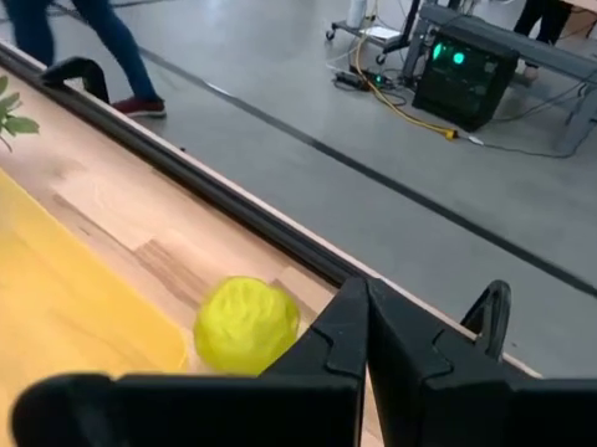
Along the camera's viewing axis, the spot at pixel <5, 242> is 36.7 cm out.
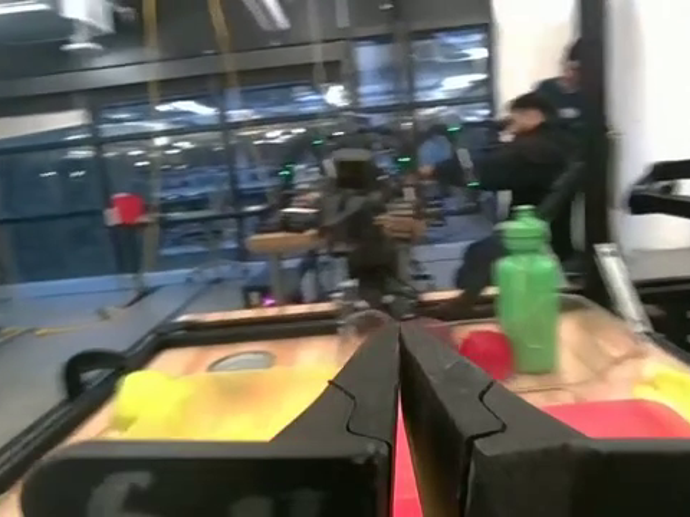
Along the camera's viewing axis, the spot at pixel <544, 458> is 4.1 cm out.
